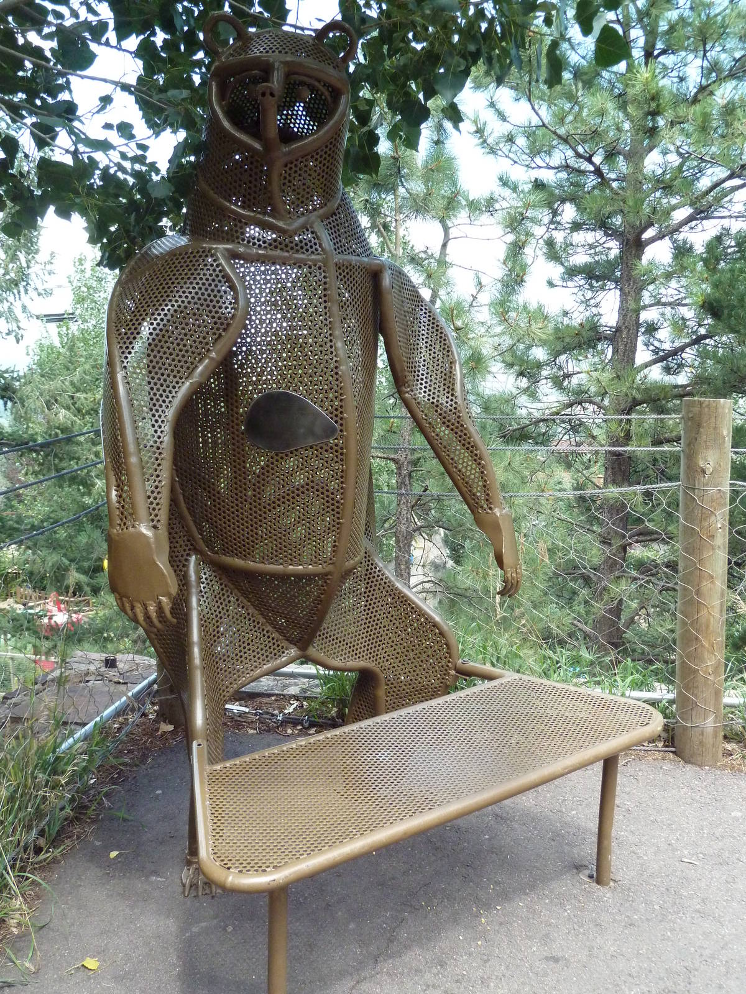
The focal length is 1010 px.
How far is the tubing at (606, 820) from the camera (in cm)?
247.2
